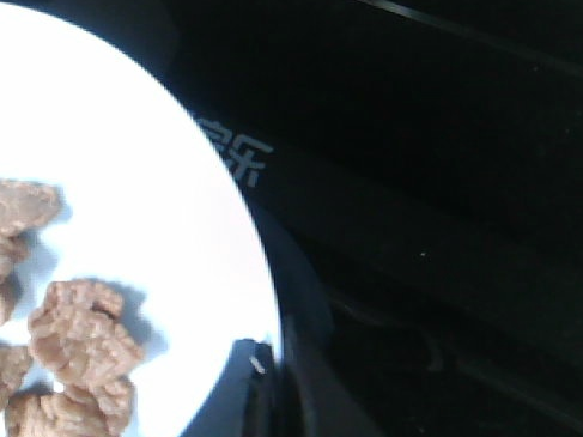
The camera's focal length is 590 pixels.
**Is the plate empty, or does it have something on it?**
It has brown lumps on it

**distance from camera to the meat near x=66, y=356, in centimeters? Roughly is fine. Format: JSON**
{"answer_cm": 13}

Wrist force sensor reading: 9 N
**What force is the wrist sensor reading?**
9 N

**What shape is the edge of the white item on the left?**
Curved, like part of a circle

**Work out how far point x=220, y=267 is from the meat near x=66, y=356. Report lengths in centimeters. Roughly is fine. Format: JSON**
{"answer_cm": 4}

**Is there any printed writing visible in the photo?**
Yes, there is.

